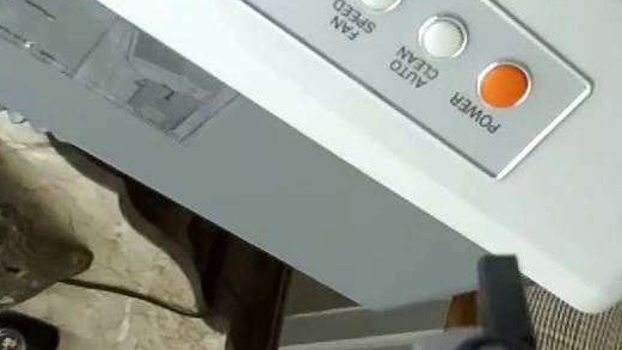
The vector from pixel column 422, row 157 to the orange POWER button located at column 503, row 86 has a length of 4 cm.
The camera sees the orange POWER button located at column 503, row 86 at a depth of 28 cm.
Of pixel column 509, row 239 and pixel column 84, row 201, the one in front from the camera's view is pixel column 509, row 239.
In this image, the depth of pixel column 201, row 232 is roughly 87 cm.
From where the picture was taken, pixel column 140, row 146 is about 38 cm away.
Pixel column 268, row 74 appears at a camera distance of 28 cm.
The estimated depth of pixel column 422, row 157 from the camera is 30 cm.
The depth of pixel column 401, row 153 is 30 cm.
